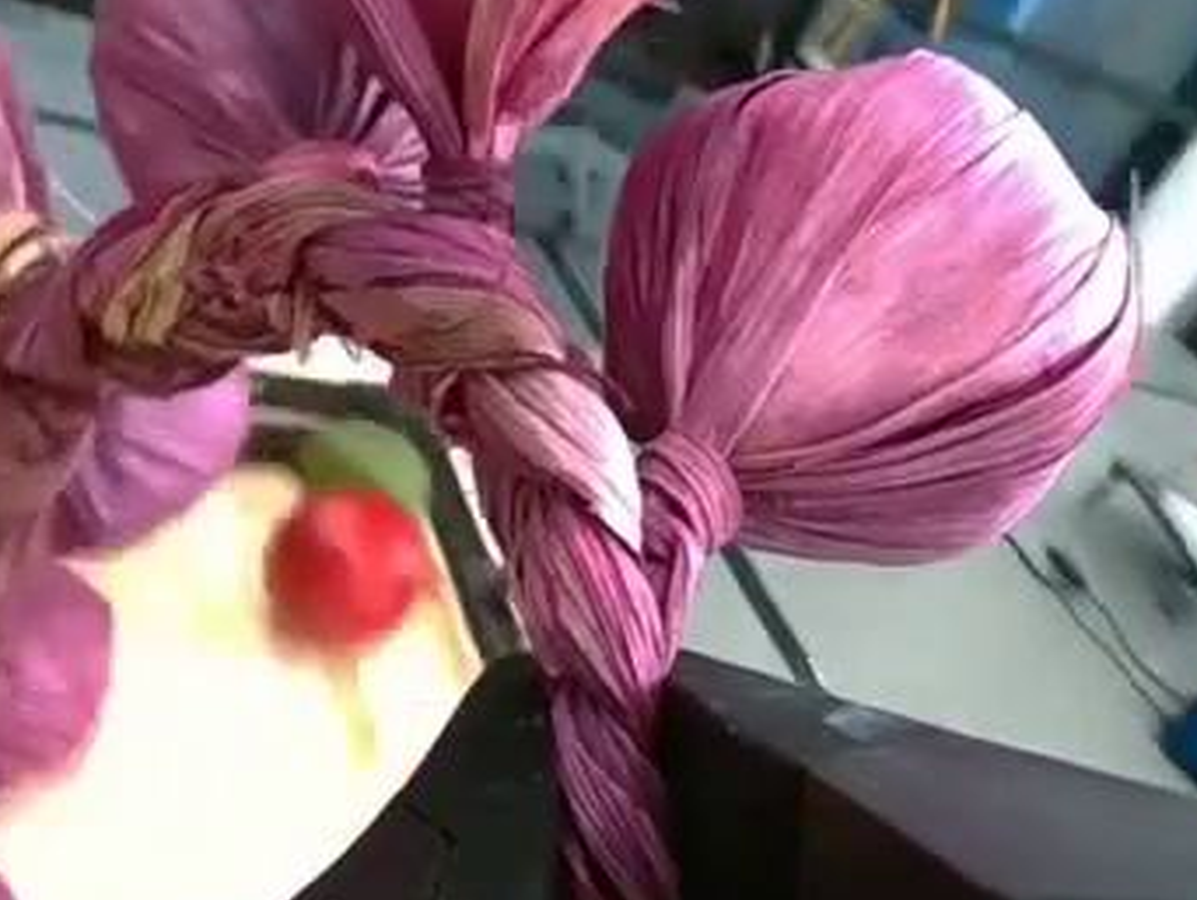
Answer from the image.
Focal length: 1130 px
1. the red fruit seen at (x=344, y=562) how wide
~8.4 centimeters
